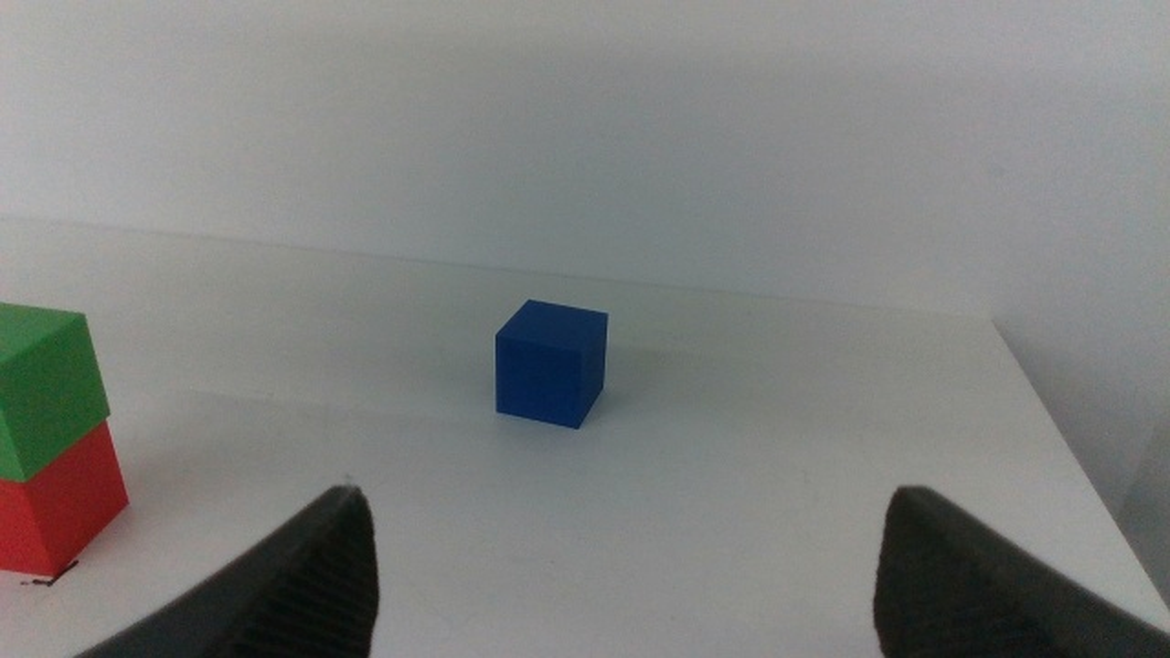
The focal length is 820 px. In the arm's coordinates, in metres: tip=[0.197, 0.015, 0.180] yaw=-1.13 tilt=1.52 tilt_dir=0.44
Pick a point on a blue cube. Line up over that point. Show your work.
Blue cube: at (551, 340)
Spot straight below the gripper: below the picture
Error right in the picture ≈ -0.019 m
Error up in the picture ≈ 0.313 m
Picture right, in the arm's axes = (cos(yaw), sin(yaw)) = (cos(-1.13), sin(-1.13)) = (0.427, -0.904)
Picture up, in the arm's axes = (-sin(yaw), cos(yaw)) = (0.904, 0.427)
Move = error right × picture right + error up × picture up = -0.019 × (0.427, -0.904) + 0.313 × (0.904, 0.427) = (0.275, 0.151) m
Goal = tip + move = (0.197, 0.015) + (0.275, 0.151) = (0.472, 0.166) m
Length of the move = √(0.275² + 0.151²) = 0.314 m
Lined up already (within 0.02 m)? 0.314 ≥ 0.02, so no
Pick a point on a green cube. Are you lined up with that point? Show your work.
Green cube: at (55, 408)
Spot straight below the gripper: below the picture
Error right in the picture ≈ -0.217 m
Error up in the picture ≈ 0.199 m
Picture right, in the arm's axes = (cos(yaw), sin(yaw)) = (cos(-1.13), sin(-1.13)) = (0.427, -0.904)
Picture up, in the arm's axes = (-sin(yaw), cos(yaw)) = (0.904, 0.427)
Move = error right × picture right + error up × picture up = -0.217 × (0.427, -0.904) + 0.199 × (0.904, 0.427) = (0.087, 0.281) m
Goal = tip + move = (0.197, 0.015) + (0.087, 0.281) = (0.284, 0.296) m
Length of the move = √(0.087² + 0.281²) = 0.294 m
Lined up (within 0.02 m)? 0.294 ≥ 0.02, so no
